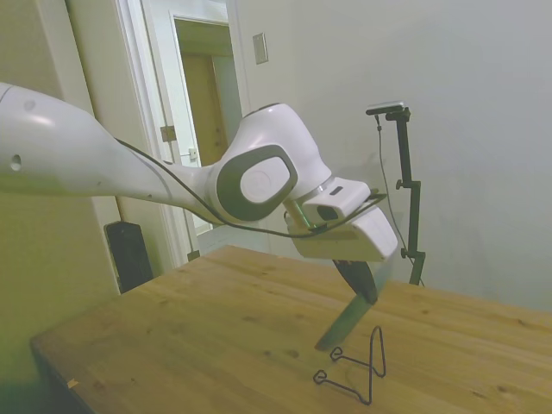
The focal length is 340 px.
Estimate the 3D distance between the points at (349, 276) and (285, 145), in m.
0.24
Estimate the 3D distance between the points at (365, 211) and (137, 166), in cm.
31.3
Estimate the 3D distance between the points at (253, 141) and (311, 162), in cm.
8.8
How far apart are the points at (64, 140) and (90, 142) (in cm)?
2.8
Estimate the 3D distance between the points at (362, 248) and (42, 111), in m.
0.40
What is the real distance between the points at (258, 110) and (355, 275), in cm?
28.9
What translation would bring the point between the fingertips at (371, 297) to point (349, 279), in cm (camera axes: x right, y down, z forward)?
-3.6, -3.1, -0.5
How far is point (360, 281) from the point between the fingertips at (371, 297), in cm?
4.8
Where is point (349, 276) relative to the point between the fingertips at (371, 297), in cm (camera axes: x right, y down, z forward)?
-3.8, -3.8, -1.1
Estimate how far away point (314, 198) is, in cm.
46.9
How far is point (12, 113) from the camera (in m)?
0.31
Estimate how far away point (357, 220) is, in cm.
43.6
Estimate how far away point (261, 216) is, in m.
0.43
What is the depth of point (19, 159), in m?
0.32
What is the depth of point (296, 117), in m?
0.47
